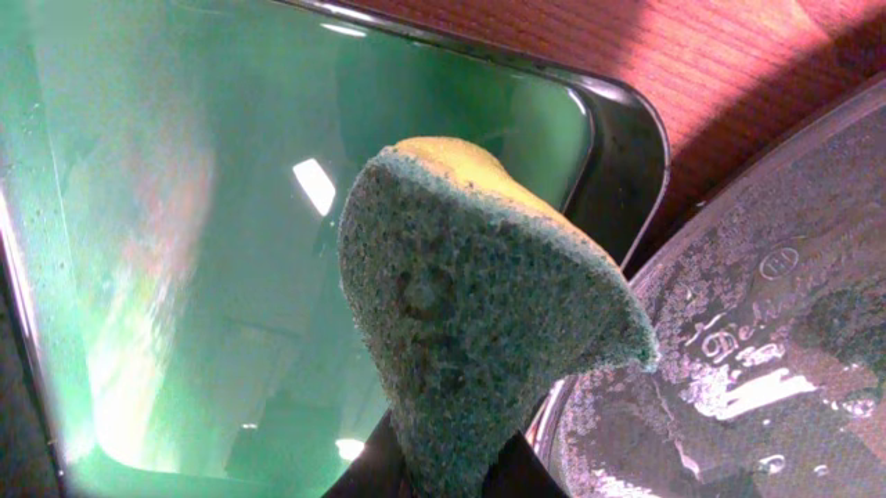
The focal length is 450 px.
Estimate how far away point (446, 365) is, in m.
0.07
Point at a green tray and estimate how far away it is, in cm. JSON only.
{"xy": [165, 208], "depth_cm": 14.6}
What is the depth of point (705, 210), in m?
0.15
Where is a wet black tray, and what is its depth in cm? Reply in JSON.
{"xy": [775, 318], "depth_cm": 18.6}
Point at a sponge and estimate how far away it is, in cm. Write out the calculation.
Position in the image: (471, 305)
Opposite edges: (363, 170), (534, 404)
Apparent size = √((534 − 363)² + (404 − 170)²) = 290 px
True size ≈ 4.7 cm
Distance from the camera = focal length × true size / apparent size = 450 × 4.7 / 290 = 7.3 cm
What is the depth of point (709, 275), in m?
0.17
